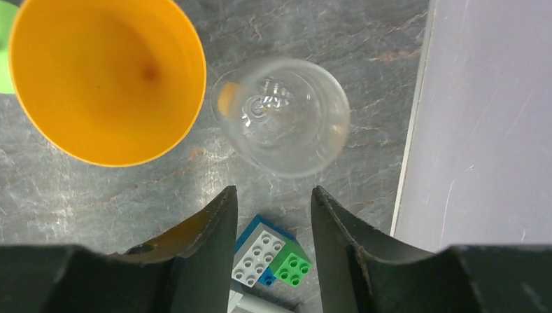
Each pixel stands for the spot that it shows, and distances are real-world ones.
The estimated distance from the spot at 496,196 to the spot at 214,179 is 29.8 cm.
The estimated distance from the spot at 542,206 to the spot at 484,94 is 12.7 cm.
The estimated distance from the spot at 210,260 to the spot at 527,62 is 34.6 cm.
Subtracting the depth of the spot at 431,302 from that of the spot at 210,260 gives 4.2 cm.
Of the spot at 527,62 and the spot at 484,94, the more remote from the camera is the spot at 484,94.
The spot at 542,206 has a depth from the camera of 27.0 cm.
From the lens, the spot at 496,196 is about 31.2 cm away.
